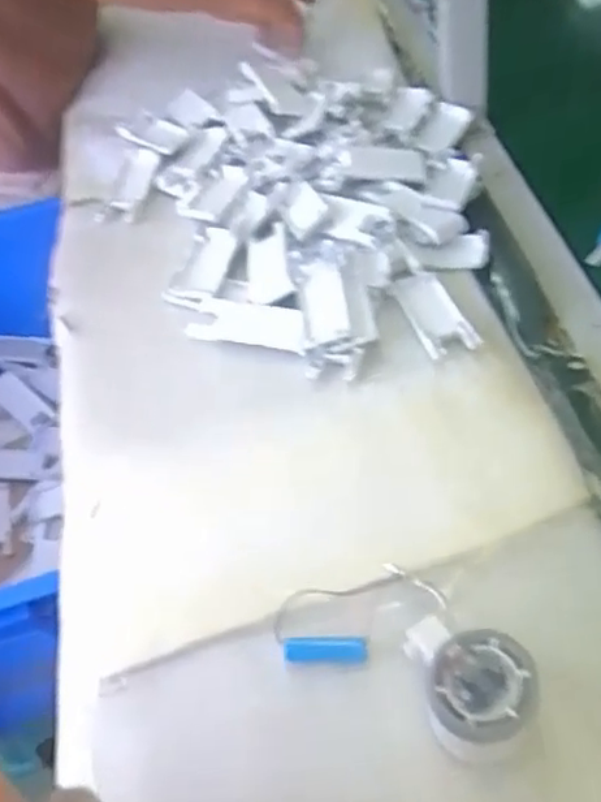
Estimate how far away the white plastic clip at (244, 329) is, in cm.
67.1
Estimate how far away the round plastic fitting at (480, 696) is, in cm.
43.7
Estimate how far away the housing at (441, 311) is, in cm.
66.4
